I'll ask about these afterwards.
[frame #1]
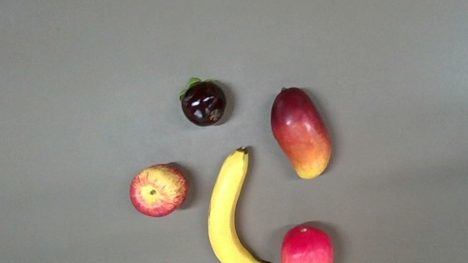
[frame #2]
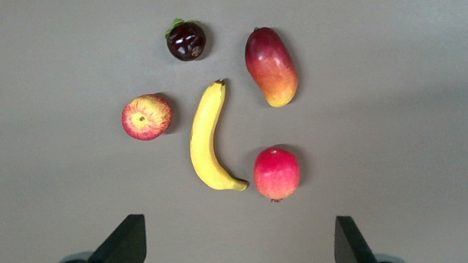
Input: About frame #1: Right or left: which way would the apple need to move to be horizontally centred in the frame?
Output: Right.
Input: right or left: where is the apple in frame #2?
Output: Left.
